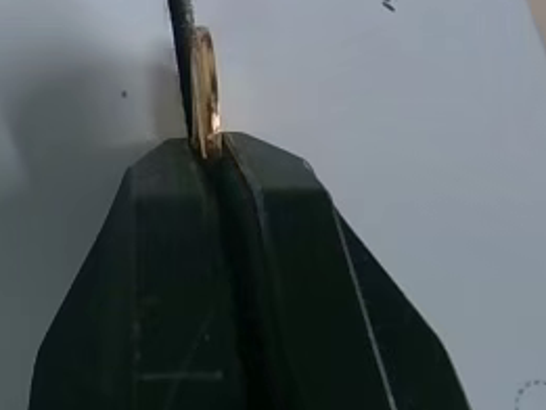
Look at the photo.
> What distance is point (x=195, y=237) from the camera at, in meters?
0.077
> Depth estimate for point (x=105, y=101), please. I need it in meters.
0.106
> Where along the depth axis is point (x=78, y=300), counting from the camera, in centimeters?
7.5
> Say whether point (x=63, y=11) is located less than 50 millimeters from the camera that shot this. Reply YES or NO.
NO
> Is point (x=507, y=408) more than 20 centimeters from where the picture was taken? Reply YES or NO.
NO
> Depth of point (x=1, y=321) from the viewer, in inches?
3.5
